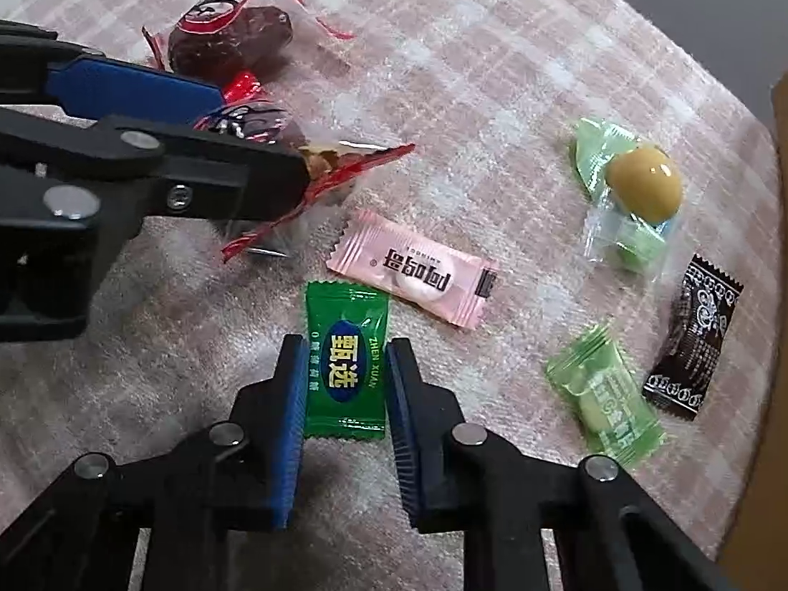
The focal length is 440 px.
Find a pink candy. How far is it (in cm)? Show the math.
Location: (414, 273)
Edge pixels: (341, 235), (488, 300)
Apparent span = sqrt((488 - 341)^2 + (300 - 235)^2) = 161 px
Actual span: about 4.9 cm
Distance = focal length * actual span / apparent span = 440 * 4.9 / 161 = 13.4 cm
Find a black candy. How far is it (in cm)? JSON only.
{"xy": [693, 339], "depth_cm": 10.6}
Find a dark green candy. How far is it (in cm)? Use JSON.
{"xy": [344, 366], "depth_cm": 11.9}
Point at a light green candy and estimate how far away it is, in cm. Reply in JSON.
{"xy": [607, 397], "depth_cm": 10.9}
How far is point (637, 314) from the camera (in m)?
0.12
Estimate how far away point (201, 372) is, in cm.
12.7
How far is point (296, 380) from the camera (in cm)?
9.7
